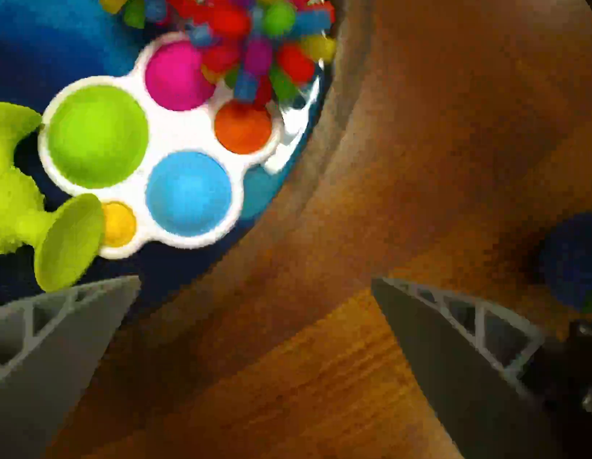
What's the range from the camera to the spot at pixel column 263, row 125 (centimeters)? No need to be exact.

20

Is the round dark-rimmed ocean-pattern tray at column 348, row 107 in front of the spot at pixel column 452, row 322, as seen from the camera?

No

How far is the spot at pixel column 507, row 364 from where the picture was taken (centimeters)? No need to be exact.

8

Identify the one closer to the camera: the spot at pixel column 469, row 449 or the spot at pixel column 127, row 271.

spot at pixel column 469, row 449

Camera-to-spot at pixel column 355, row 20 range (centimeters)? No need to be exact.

17

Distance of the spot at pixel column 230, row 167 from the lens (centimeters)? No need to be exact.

20

